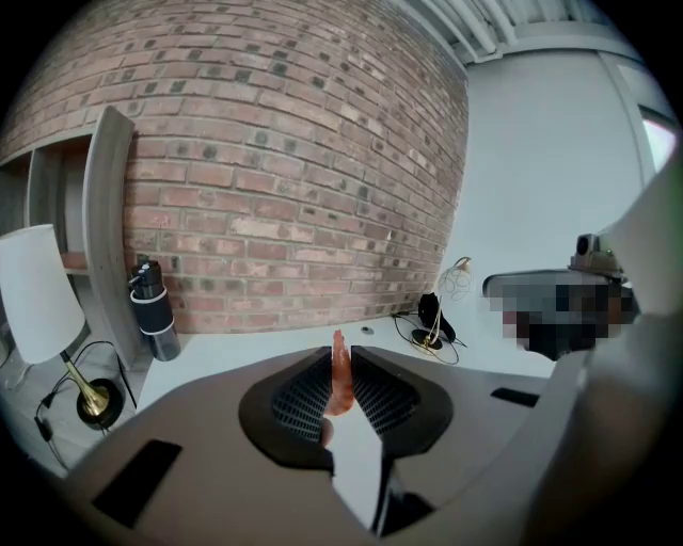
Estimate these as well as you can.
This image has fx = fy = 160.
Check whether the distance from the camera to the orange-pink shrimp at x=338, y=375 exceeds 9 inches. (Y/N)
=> N
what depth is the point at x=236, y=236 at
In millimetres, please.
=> roughly 367 millimetres
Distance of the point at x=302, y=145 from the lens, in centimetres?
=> roughly 36.2 centimetres
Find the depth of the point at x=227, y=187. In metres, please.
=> roughly 0.317 metres
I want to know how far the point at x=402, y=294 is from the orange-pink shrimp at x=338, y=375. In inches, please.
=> roughly 30.8 inches
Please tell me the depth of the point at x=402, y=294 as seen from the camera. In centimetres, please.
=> roughly 80.6 centimetres
